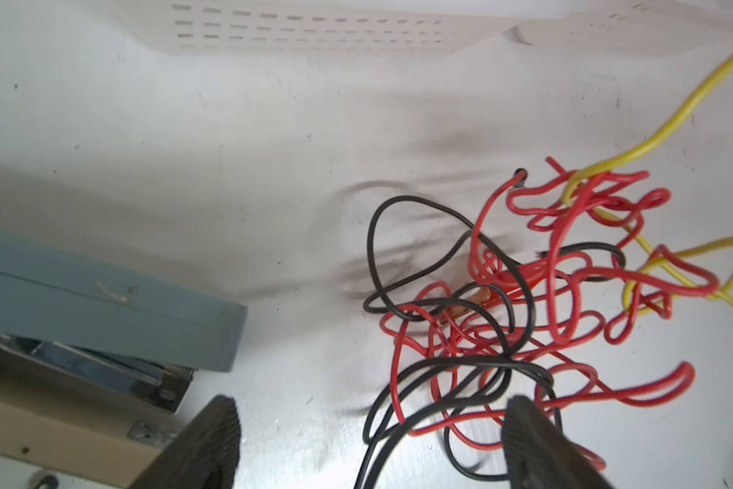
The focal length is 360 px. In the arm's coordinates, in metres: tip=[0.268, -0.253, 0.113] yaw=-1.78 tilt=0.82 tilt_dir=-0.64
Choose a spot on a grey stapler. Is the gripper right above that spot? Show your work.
Grey stapler: at (81, 292)
Going straight down, the gripper lands at: (288, 371)
Offset right in the picture ≈ -0.083 m
Offset up in the picture ≈ 0.034 m
Picture right, in the arm's axes = (cos(yaw), sin(yaw)) = (cos(-1.78), sin(-1.78)) = (-0.208, -0.978)
Picture up, in the arm's axes = (-sin(yaw), cos(yaw)) = (0.978, -0.208)
Move = offset right × picture right + offset up × picture up = -0.083 × (-0.208, -0.978) + 0.034 × (0.978, -0.208) = (0.051, 0.074) m
Goal = tip + move = (0.268, -0.253) + (0.051, 0.074) = (0.319, -0.179) m
Length of the move = √(0.051² + 0.074²) = 0.090 m
Lined up (within 0.02 m)? 0.090 ≥ 0.02, so no
